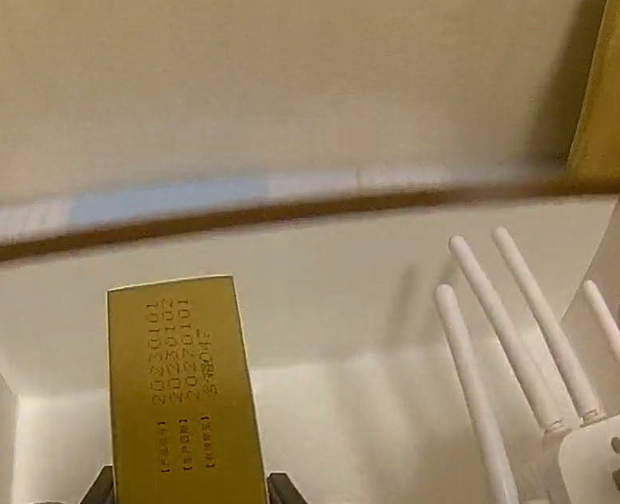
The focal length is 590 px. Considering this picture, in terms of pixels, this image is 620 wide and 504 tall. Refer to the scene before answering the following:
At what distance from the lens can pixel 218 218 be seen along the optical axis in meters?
0.240

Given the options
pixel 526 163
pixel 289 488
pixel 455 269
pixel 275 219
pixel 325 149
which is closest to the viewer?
pixel 289 488

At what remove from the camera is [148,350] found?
135mm

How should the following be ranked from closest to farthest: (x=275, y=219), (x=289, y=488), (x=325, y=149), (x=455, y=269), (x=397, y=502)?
1. (x=289, y=488)
2. (x=275, y=219)
3. (x=397, y=502)
4. (x=455, y=269)
5. (x=325, y=149)

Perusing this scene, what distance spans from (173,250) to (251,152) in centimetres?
20.9

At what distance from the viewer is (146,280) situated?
0.249 meters

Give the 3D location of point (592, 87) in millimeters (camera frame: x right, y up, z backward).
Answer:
(210, 125, -388)

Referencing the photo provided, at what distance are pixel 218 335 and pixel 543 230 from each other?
20.8 centimetres

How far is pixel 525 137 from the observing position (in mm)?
476

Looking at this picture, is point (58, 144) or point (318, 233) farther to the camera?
point (58, 144)

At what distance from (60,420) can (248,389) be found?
0.665 ft

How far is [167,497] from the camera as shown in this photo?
11.5cm

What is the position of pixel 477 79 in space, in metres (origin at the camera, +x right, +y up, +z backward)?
(0.132, 0.134, -0.432)

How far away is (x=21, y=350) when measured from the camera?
0.859 feet

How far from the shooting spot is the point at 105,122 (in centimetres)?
39.2

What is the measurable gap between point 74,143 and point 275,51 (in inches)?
6.14

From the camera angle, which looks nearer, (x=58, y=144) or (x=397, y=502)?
(x=397, y=502)

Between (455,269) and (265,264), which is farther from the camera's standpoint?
(455,269)

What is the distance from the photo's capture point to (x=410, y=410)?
0.305 m

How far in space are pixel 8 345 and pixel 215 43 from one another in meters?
0.234

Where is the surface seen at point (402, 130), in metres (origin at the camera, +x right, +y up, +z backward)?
(0.073, 0.094, -0.451)

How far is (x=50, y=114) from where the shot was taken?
0.376 meters

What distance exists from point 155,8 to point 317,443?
27.9cm
